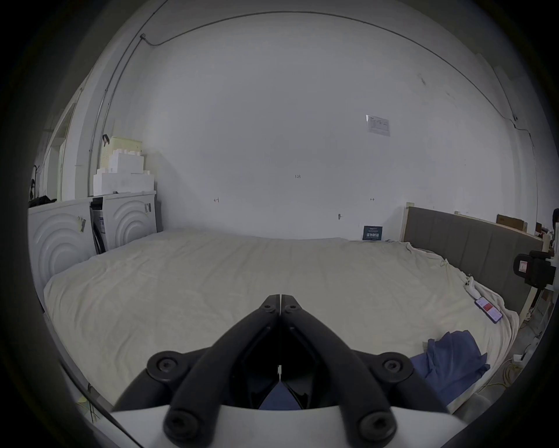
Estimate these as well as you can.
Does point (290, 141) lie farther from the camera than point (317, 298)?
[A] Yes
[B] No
[A]
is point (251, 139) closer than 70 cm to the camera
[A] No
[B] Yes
[A]
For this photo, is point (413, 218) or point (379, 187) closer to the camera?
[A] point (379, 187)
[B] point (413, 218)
[B]
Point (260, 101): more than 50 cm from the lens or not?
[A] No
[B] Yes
[B]
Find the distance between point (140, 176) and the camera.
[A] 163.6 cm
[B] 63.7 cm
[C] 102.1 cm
[C]
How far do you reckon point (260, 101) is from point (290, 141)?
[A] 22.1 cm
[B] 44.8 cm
[B]
